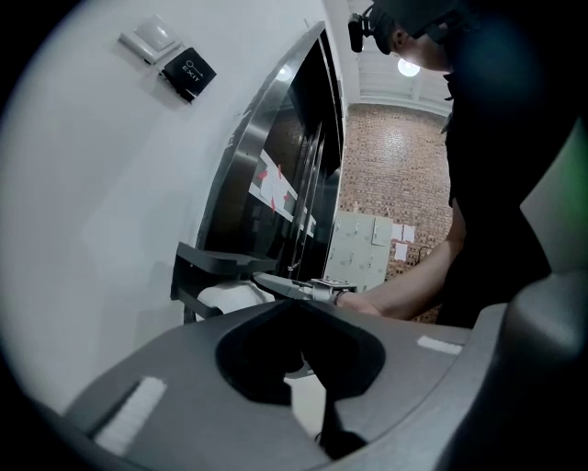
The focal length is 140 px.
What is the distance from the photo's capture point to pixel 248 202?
388mm

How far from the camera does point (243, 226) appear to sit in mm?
378
